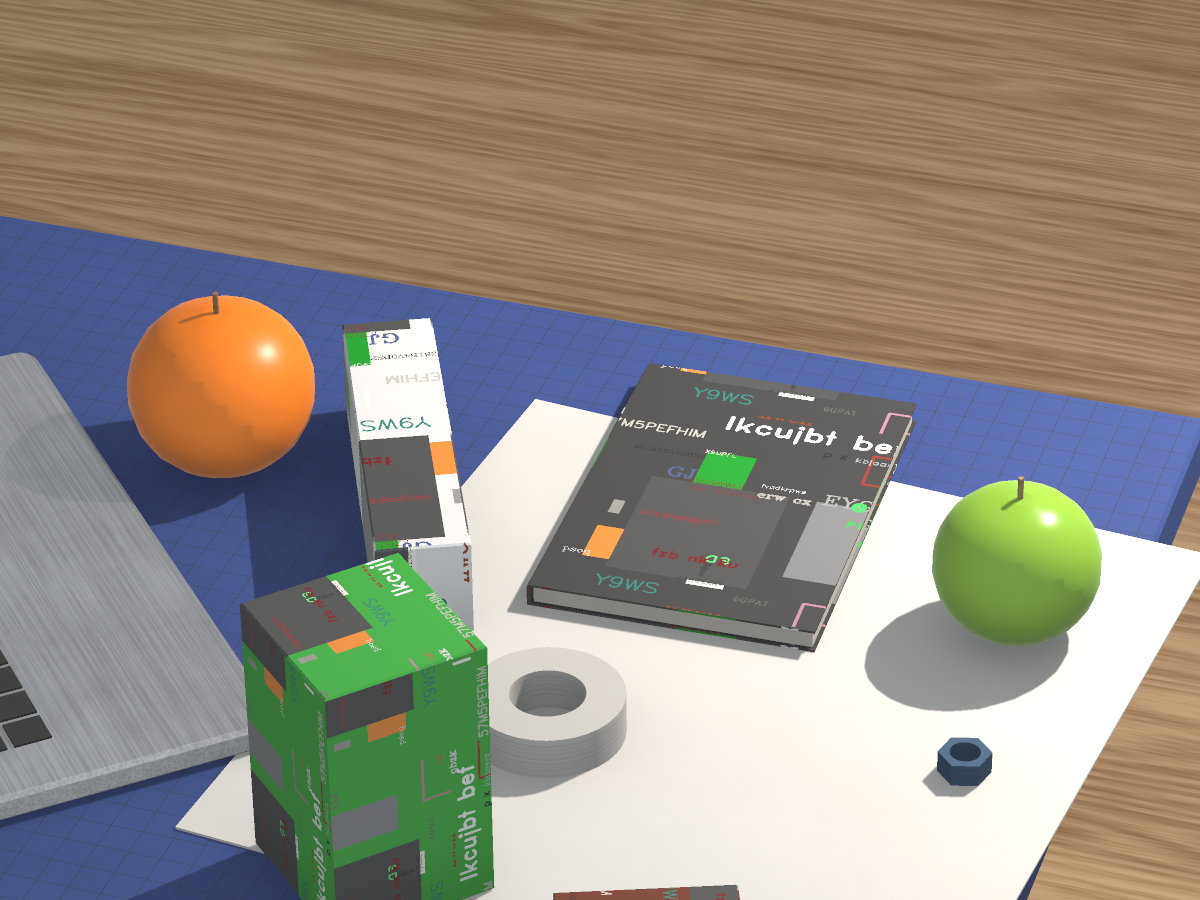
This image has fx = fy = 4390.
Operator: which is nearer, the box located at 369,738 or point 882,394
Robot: the box located at 369,738
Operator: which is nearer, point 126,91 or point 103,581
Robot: point 103,581
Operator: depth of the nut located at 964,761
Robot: around 1.78 m
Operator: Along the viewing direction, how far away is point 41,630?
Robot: around 1.86 m
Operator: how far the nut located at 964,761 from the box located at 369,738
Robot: around 0.26 m
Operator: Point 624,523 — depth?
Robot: around 1.92 m
